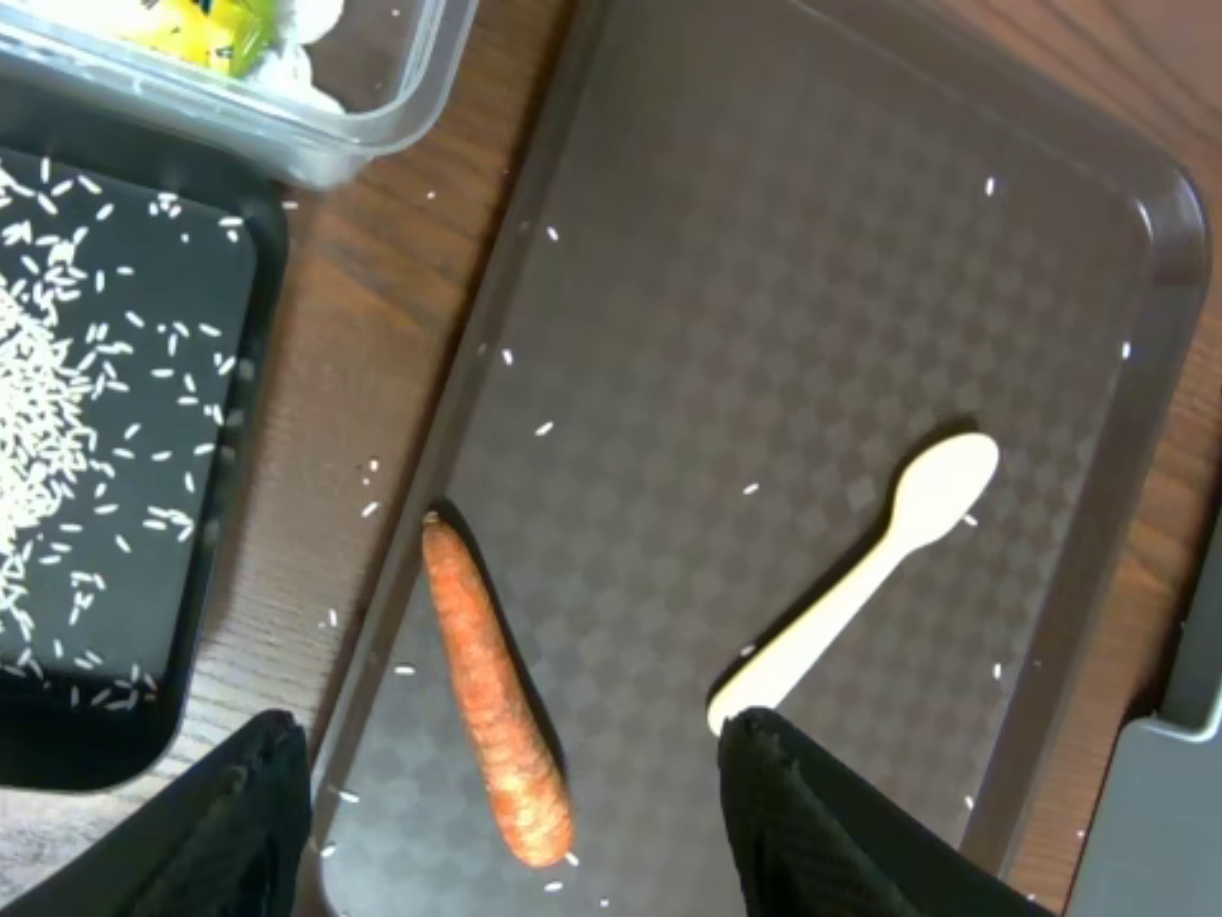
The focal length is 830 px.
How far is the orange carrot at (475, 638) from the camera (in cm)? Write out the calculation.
Physical size ≈ 12.9 cm
Opposite edges: (433, 512), (551, 865)
Size in pixels = sqrt((551 - 433)^2 + (865 - 512)^2) = 372 px
Distance = focal length * physical size / size in pixels = 830 * 12.9 / 372 = 28.8 cm
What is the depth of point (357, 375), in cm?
28.2
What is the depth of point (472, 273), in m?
0.289
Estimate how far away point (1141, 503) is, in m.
0.375
